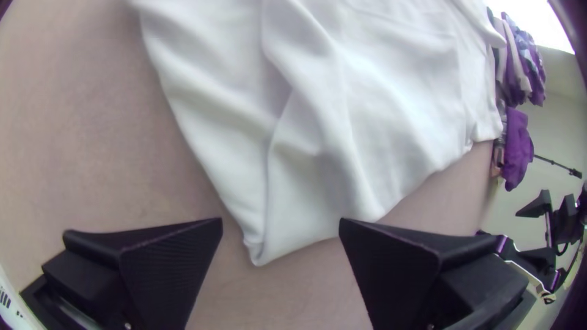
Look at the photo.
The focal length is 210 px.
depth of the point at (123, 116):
8 cm
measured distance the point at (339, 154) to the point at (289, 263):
9 cm
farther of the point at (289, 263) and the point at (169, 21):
The point at (289, 263)
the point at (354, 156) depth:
11 cm
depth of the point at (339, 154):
10 cm
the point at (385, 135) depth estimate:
11 cm
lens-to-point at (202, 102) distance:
9 cm
